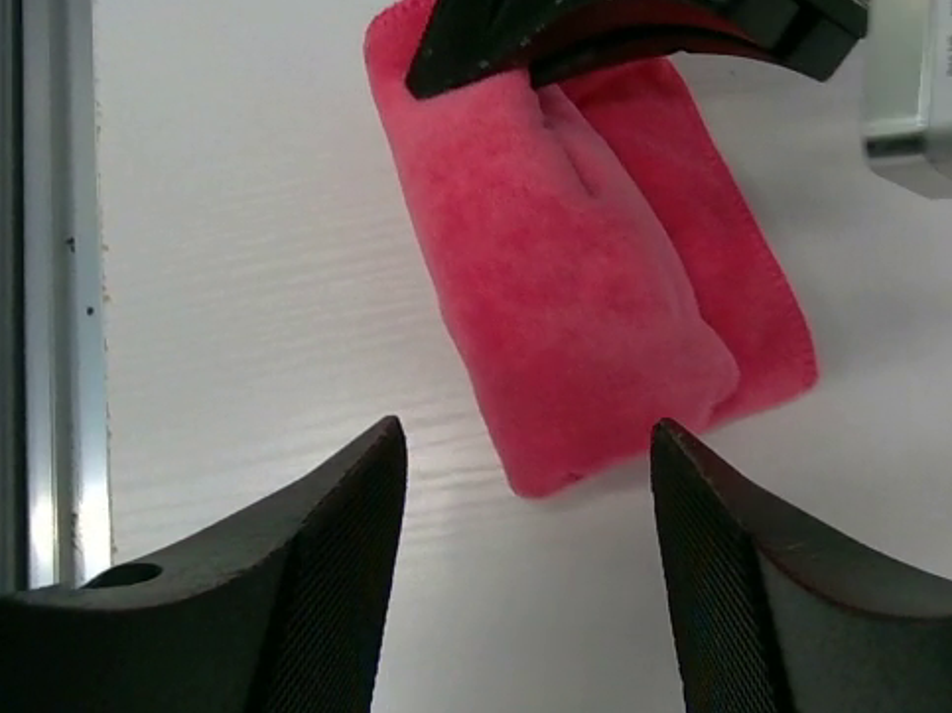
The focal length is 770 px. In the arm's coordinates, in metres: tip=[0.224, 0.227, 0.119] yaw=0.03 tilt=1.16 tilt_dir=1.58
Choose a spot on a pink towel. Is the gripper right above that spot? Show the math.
Pink towel: pixel (568, 310)
Going straight down, the gripper lands at: (523, 464)
Gap right in the picture ≈ 0.011 m
Gap up in the picture ≈ 0.039 m
Picture right, in the arm's axes = (cos(yaw), sin(yaw)) = (cos(0.03), sin(0.03)) = (1.000, 0.030)
Picture up, in the arm's axes = (-sin(yaw), cos(yaw)) = (-0.030, 1.000)
Move = gap right × picture right + gap up × picture up = 0.011 × (1.000, 0.030) + 0.039 × (-0.030, 1.000) = (0.010, 0.039) m
Target = tip + move = (0.224, 0.227) + (0.010, 0.039) = (0.234, 0.266) m
Length of the move = √(0.010² + 0.039²) = 0.040 m
Lined up (within 0.02 m)? 0.040 ≥ 0.02, so no
